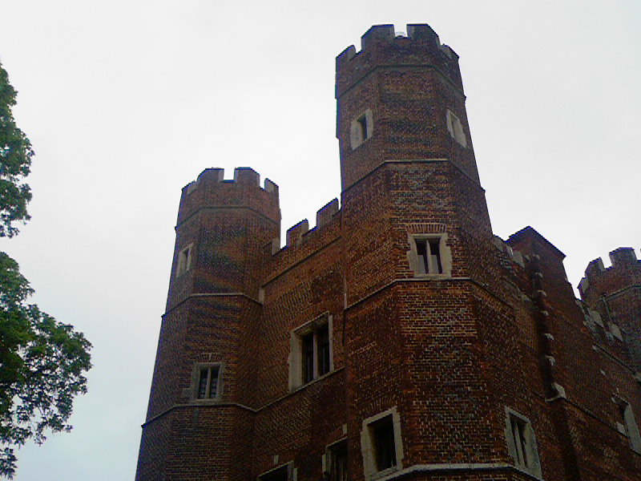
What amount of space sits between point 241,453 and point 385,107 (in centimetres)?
950

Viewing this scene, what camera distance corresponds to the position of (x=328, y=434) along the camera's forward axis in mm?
15570

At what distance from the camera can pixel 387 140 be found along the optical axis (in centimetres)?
1675

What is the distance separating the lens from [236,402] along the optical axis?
17766 mm

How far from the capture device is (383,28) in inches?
762

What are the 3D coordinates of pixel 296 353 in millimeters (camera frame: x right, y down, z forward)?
(-646, 2977, 18000)

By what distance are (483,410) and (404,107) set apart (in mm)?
8348

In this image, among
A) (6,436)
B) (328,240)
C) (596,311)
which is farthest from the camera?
(596,311)

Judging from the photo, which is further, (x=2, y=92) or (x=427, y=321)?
(x=2, y=92)

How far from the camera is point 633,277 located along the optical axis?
80.3ft

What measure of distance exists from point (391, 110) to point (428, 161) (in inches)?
79.9

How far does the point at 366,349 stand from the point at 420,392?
1.76 m

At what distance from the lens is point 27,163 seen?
1669cm

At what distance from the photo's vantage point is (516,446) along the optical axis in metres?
12.6

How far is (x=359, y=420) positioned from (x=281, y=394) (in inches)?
190

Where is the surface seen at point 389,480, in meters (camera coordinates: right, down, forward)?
(1.19, 4.16, 11.81)

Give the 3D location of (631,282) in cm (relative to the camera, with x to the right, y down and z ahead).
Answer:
(1115, 151, 2438)

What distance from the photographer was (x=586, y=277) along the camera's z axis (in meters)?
26.3

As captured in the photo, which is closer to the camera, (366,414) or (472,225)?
(366,414)

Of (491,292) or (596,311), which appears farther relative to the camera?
(596,311)

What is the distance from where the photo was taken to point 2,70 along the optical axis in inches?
662

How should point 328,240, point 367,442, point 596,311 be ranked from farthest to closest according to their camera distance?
point 596,311 > point 328,240 > point 367,442

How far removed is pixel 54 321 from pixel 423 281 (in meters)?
9.13
